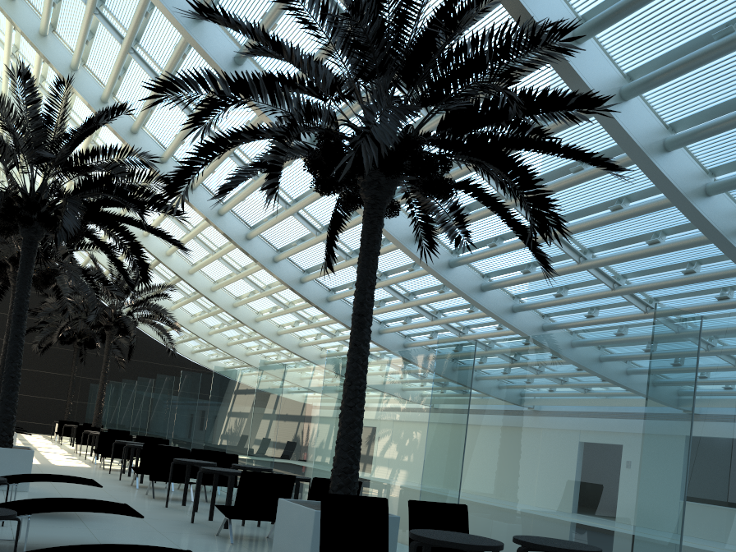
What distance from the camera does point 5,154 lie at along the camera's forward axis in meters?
11.1

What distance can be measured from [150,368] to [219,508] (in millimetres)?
29086

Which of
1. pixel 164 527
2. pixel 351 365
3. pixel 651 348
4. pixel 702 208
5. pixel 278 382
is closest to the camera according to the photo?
pixel 651 348

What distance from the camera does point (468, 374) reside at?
7.93 meters

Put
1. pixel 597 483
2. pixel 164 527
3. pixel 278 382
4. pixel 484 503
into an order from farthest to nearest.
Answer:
pixel 278 382, pixel 164 527, pixel 484 503, pixel 597 483

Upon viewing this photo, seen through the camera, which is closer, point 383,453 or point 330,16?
point 330,16

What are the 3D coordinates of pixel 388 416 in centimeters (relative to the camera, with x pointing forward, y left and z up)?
(935, -28, -184)

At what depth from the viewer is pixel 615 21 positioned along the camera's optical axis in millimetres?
8889

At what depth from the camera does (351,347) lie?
7.92m

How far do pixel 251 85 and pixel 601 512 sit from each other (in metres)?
5.40

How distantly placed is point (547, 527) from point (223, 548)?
3.62 meters

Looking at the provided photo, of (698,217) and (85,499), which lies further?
(698,217)

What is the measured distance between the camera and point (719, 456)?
512 cm

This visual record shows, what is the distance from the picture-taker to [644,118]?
386 inches

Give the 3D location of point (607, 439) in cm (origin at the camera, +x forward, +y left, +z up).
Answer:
(605, -206, -139)

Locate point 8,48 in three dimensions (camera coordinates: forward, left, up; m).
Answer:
(20.27, 9.58, 5.97)

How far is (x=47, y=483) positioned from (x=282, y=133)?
8.83 meters

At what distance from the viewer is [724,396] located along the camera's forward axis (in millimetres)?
5217

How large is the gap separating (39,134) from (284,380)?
18.2 feet

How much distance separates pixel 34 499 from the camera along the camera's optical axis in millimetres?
6697

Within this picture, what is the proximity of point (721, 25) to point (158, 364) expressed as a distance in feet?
106

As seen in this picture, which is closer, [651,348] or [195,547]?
[651,348]

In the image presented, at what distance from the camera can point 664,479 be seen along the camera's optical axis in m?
5.18
